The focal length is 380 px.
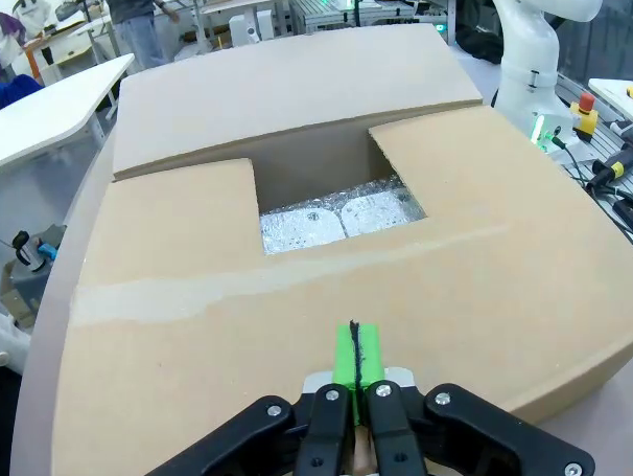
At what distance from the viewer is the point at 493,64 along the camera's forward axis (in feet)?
5.73

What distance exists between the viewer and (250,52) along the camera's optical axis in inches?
13.25

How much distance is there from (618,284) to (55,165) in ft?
10.57

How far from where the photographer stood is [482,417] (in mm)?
84

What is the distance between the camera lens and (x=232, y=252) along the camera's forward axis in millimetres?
211

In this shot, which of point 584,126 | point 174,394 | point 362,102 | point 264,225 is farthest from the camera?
point 584,126

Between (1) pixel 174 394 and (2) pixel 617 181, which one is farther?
(2) pixel 617 181

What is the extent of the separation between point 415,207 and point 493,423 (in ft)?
0.68

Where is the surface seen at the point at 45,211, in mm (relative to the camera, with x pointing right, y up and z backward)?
(-1768, 170, -2025)

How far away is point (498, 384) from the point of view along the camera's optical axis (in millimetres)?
138

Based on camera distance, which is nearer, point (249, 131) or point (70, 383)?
point (70, 383)

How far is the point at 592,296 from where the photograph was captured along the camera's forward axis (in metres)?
0.16

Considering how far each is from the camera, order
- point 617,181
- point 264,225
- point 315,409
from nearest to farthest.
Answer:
point 315,409
point 264,225
point 617,181

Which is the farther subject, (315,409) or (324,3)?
(324,3)

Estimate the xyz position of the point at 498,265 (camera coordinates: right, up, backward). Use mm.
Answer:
(95, -14, -181)

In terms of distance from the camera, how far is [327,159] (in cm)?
32.8

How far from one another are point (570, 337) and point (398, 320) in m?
0.09

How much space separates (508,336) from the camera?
15.3cm

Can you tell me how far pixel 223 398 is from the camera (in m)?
0.15

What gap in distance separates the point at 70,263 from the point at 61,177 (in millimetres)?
2538

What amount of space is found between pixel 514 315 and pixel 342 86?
244 millimetres

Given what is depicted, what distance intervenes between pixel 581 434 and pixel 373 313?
0.650ft

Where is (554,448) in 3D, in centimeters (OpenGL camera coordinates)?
(5.6, -5.0, -6.7)
